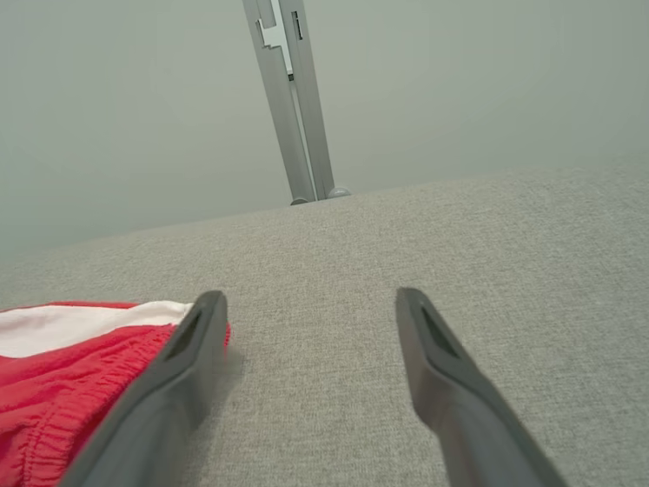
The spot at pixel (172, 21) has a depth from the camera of 590 millimetres.
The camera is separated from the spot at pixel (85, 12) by 581 millimetres.
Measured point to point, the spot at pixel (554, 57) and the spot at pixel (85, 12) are 646 millimetres apart.
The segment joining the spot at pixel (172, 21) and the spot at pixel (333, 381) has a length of 571 millimetres.
